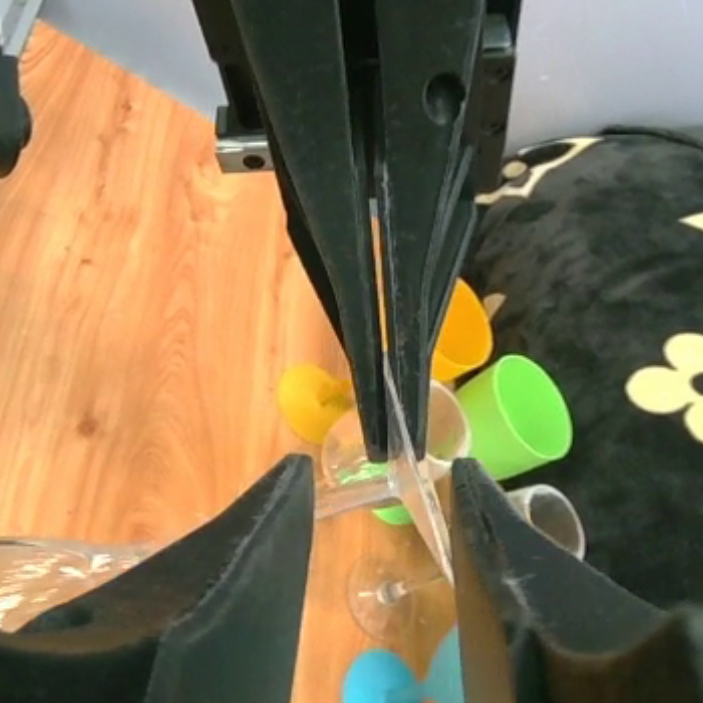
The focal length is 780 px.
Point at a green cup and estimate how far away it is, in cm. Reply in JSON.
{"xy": [515, 408], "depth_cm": 60.8}
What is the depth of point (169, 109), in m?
0.701
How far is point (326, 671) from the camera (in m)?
0.555
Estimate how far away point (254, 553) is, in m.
0.095
